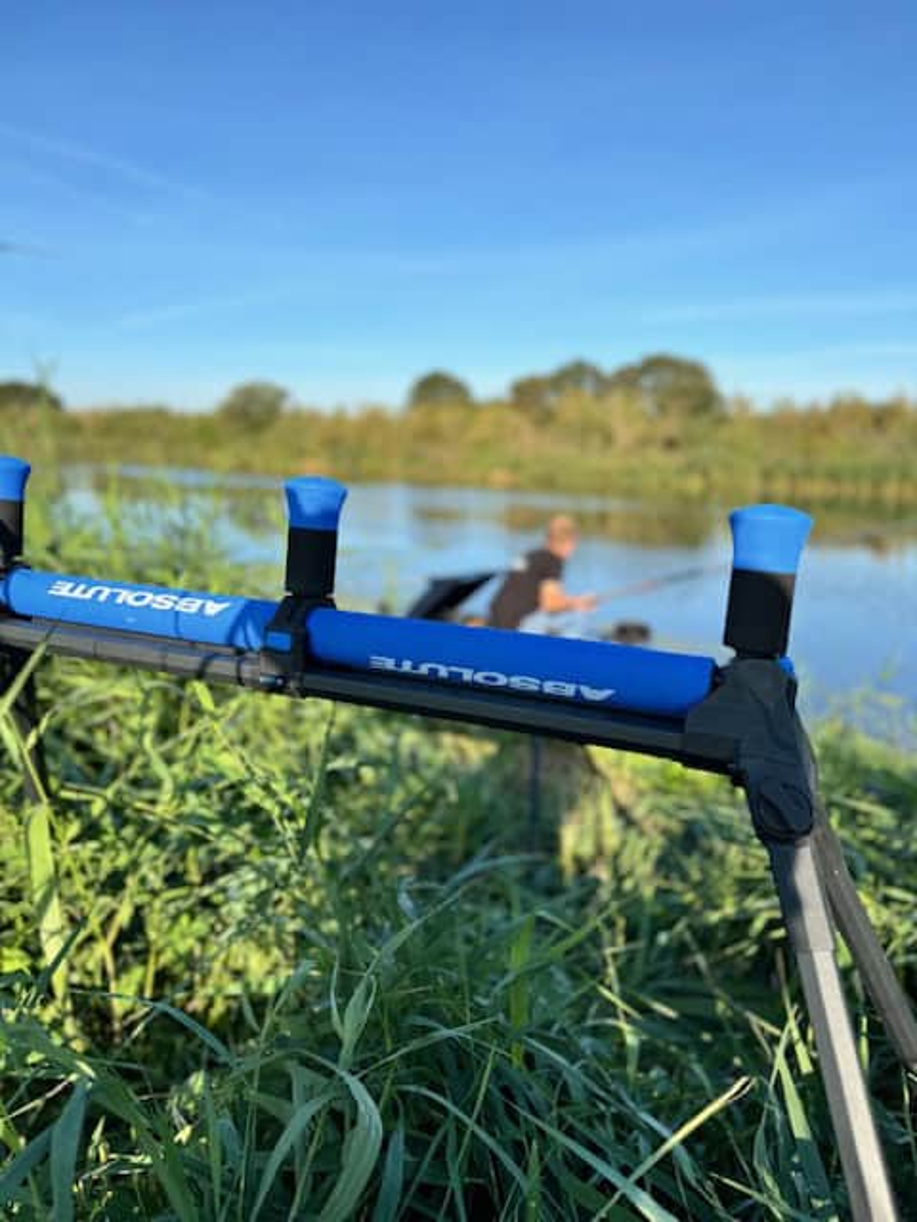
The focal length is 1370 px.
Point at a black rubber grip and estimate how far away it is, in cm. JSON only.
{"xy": [759, 611], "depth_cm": 74.3}
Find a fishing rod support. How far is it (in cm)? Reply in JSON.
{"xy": [304, 571], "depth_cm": 84.3}
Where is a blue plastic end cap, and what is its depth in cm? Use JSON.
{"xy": [768, 537], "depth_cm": 73.3}
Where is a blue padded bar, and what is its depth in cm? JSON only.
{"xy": [512, 661], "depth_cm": 77.2}
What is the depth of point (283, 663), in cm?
83.4
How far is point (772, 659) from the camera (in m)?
0.74
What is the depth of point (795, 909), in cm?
68.3
